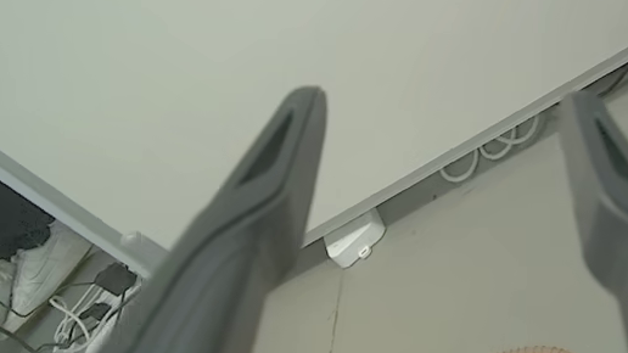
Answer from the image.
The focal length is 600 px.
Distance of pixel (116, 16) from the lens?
739 millimeters
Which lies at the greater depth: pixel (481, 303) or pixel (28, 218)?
pixel (28, 218)
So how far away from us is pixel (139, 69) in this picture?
790 millimeters
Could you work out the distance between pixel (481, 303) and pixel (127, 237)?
553 millimeters
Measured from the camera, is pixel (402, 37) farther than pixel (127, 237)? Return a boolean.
false
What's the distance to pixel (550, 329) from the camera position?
640 millimeters
